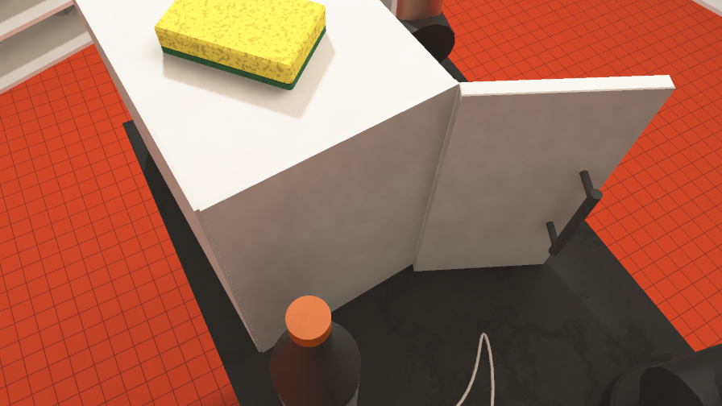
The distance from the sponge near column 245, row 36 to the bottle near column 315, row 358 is 24.0 centimeters.
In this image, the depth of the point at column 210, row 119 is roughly 40.4 centimeters.
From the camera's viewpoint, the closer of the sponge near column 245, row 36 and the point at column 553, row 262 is the sponge near column 245, row 36.
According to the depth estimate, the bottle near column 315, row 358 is 39.9 centimeters from the camera.
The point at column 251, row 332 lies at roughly 59.1 centimeters from the camera.
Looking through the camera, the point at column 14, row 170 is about 149.1 centimeters away.
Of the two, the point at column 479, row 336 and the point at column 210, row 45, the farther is the point at column 479, row 336.
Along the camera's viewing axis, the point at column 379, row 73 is 43.2 centimeters out.
